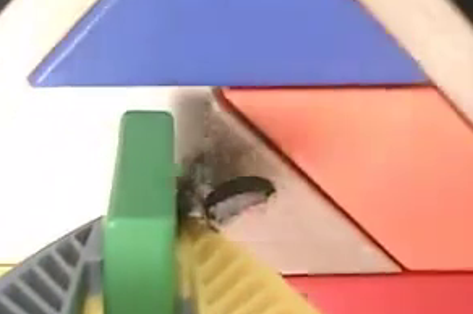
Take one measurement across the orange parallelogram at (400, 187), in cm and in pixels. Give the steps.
True span ≈ 2.6 cm
Opposite edges: (362, 228), (464, 120)
Span in the image = √((464 − 362)² + (228 − 120)²) = 149 px
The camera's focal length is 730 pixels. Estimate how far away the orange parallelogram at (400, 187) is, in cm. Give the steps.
Distance = focal length × true span / span in the image = 730 × 2.6 / 149 = 12.7 cm
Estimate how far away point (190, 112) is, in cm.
12.8
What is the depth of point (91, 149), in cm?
13.1
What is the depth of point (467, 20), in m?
0.12
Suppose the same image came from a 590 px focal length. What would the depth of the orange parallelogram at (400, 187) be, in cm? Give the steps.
Distance = focal length × true span / span in the image = 590 × 2.6 / 149 = 10.3 cm
